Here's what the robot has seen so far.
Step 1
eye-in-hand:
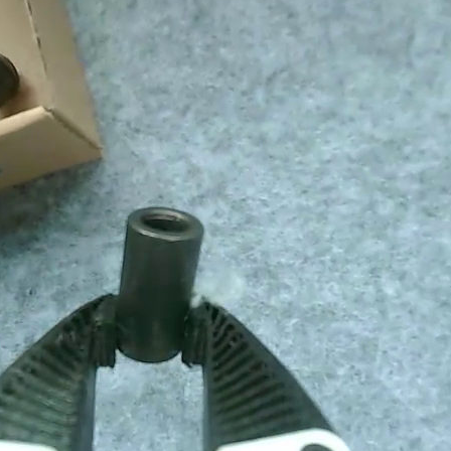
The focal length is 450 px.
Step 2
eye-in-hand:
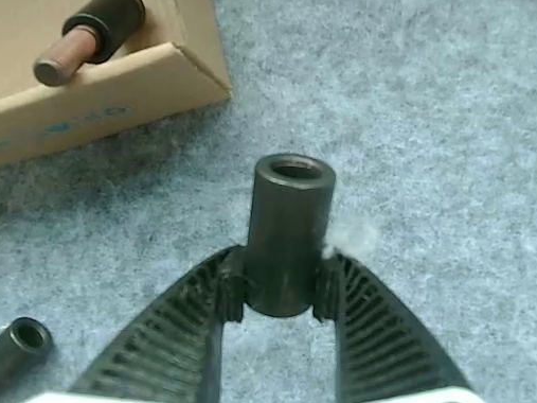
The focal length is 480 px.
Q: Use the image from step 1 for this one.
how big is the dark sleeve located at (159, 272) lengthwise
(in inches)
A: 1.5 inches
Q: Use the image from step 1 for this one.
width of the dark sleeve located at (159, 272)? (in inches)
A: 0.7 inches
